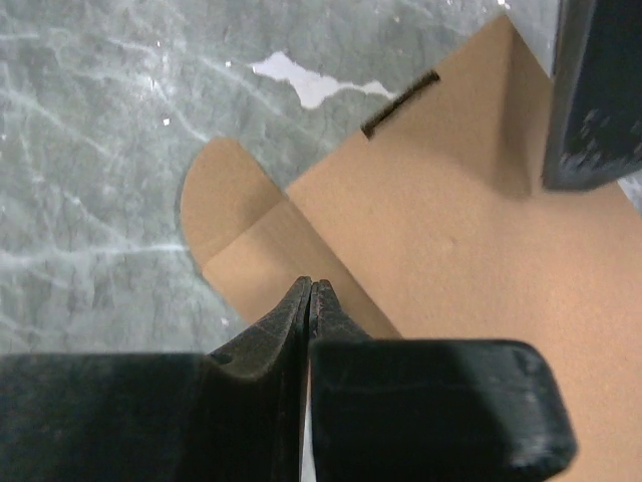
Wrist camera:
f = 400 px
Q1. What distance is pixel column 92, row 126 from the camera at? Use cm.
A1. 16.2 cm or so.

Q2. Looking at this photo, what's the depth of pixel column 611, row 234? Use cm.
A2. 13.5 cm from the camera.

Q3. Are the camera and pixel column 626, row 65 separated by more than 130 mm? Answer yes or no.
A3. No.

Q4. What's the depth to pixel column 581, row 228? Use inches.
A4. Estimated at 5.2 in.

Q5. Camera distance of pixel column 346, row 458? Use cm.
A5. 3.4 cm or so.

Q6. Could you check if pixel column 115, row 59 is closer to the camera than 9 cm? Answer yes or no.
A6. No.

